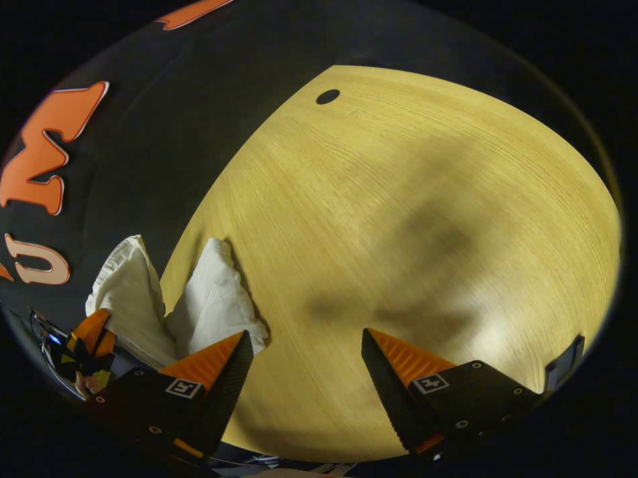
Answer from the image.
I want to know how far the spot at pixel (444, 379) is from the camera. 6.4 centimeters
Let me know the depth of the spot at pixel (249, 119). 43.0 centimeters
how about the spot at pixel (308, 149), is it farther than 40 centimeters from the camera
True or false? false
